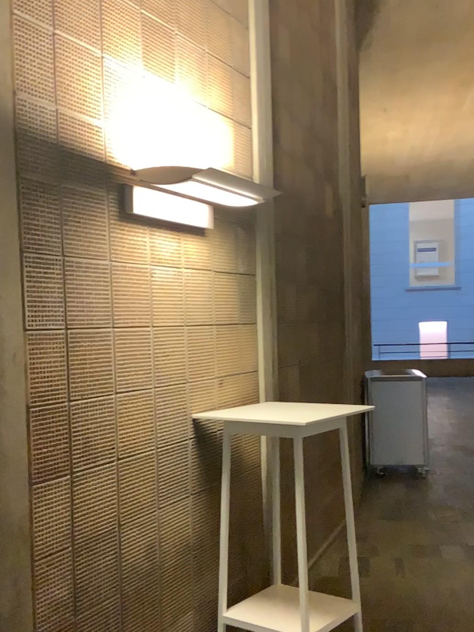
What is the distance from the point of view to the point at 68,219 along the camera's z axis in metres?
2.57

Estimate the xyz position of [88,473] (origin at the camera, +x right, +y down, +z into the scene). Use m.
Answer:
(-0.54, 0.57, 2.61)

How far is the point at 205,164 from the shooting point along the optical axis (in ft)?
11.3

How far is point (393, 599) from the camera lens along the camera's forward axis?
12.9ft

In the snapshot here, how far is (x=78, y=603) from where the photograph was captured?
2.53 meters

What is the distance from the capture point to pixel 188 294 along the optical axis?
327cm

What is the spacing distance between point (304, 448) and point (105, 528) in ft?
3.11

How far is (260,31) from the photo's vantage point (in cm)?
401

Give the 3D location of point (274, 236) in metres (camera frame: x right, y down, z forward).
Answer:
(0.22, -0.46, 4.29)

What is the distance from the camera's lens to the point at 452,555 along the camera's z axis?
15.3 ft

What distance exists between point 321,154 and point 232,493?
7.96 ft

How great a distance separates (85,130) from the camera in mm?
2658

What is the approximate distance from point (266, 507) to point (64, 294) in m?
1.66

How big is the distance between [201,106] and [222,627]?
2.43m

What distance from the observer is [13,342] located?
2.29 m

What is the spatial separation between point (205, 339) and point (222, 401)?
338 millimetres

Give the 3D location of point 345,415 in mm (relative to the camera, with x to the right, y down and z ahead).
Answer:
(493, 448, 3272)

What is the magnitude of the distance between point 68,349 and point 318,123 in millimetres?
2961
